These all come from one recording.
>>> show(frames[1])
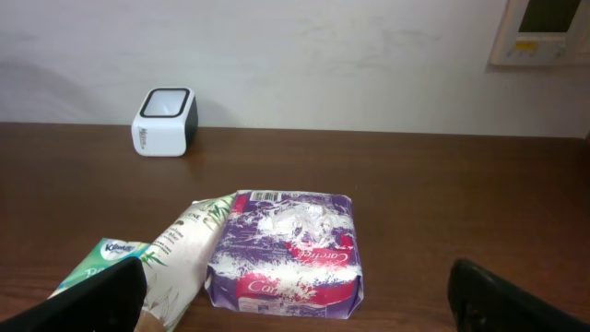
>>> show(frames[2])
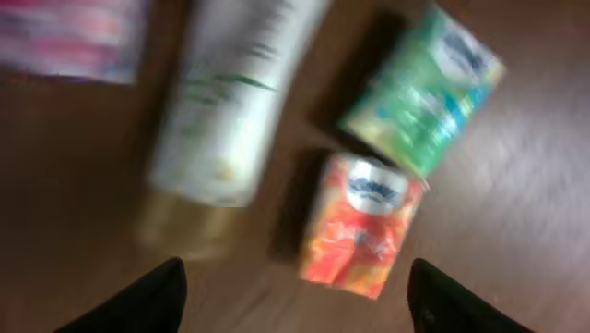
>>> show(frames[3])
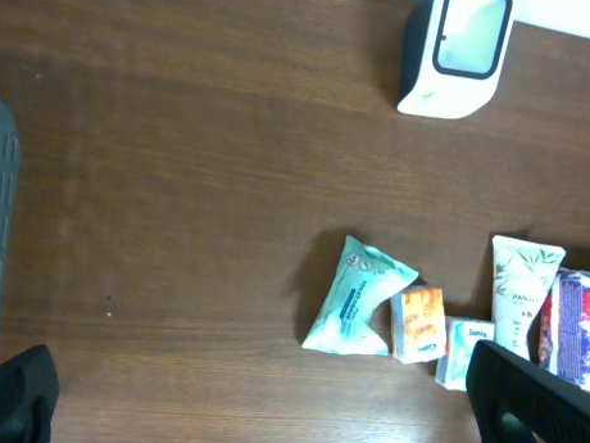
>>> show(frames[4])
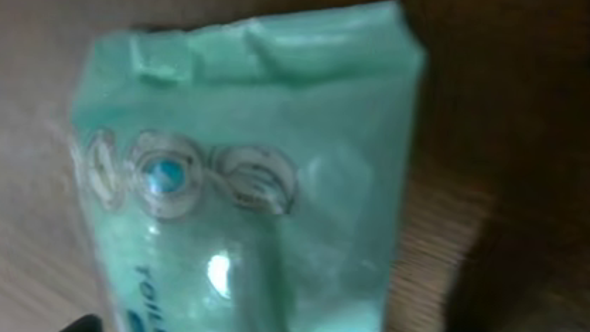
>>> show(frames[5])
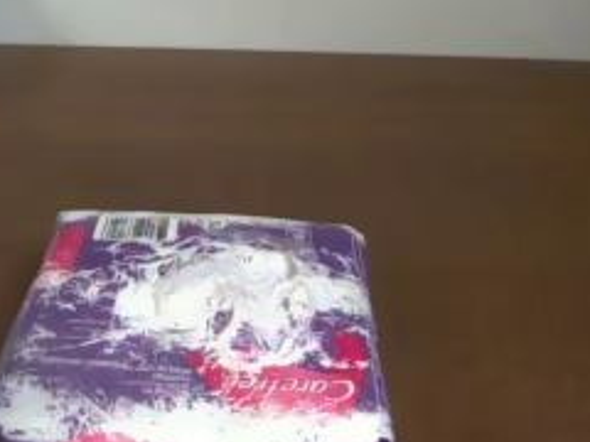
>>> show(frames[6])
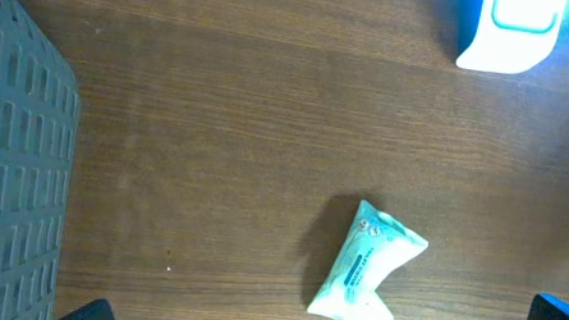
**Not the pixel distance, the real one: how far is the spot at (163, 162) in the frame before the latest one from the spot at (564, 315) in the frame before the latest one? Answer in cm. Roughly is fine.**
23 cm

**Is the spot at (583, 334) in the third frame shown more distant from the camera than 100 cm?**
no

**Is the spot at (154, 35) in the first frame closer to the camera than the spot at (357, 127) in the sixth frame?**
no

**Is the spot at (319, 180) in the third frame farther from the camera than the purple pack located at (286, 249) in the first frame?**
yes

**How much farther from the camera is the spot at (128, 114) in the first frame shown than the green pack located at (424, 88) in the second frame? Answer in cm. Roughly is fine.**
50 cm

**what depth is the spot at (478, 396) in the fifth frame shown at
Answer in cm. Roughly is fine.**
34 cm

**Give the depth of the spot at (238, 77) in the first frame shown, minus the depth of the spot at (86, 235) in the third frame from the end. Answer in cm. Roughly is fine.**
44 cm

